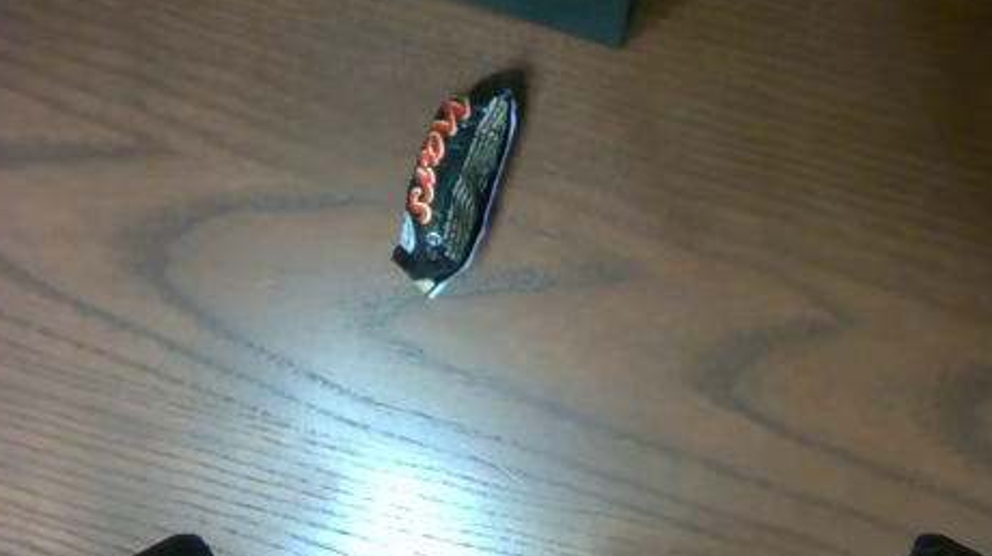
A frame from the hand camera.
Let's figure out how wide the dark chocolate bar is. Use cm. Number only.
3.2
How far does the camera sit from the dark chocolate bar (cm)? Number only.
24.9
How long is the dark chocolate bar in actual size (cm)? Number only.
8.5
